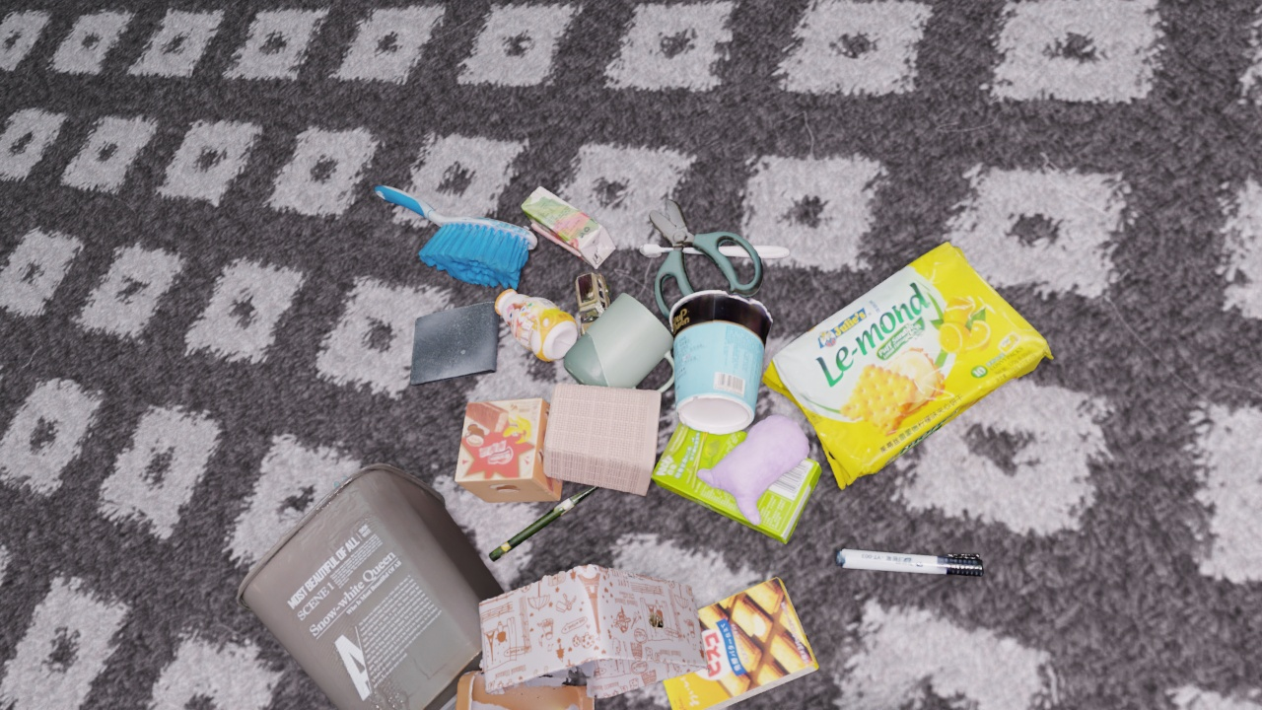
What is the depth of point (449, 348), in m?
1.121
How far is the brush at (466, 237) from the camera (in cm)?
120.4
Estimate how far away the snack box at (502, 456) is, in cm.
99.6
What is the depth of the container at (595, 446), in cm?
93.8
